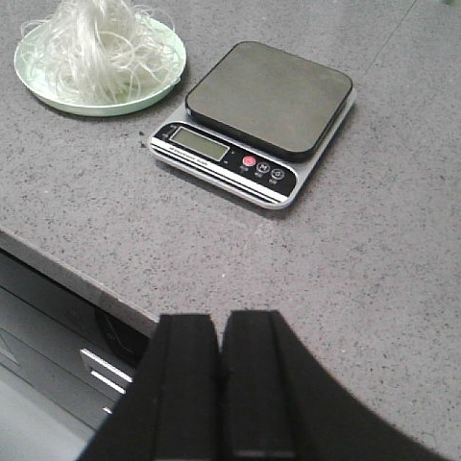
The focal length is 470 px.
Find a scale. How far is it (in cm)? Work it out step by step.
Location: (254, 127)
Edges: (194, 87), (322, 151)
Size in pixels = sqrt((322 - 194)^2 + (151 - 87)^2) = 143 px
Actual size ≈ 14.0 cm
Distance from the camera = focal length * actual size / size in pixels = 470 * 14.0 / 143 = 46.0 cm
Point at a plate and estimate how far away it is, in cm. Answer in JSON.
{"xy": [32, 76], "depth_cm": 49.9}
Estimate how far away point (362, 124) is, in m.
0.509
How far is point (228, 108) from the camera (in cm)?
45.5
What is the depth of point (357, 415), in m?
0.075
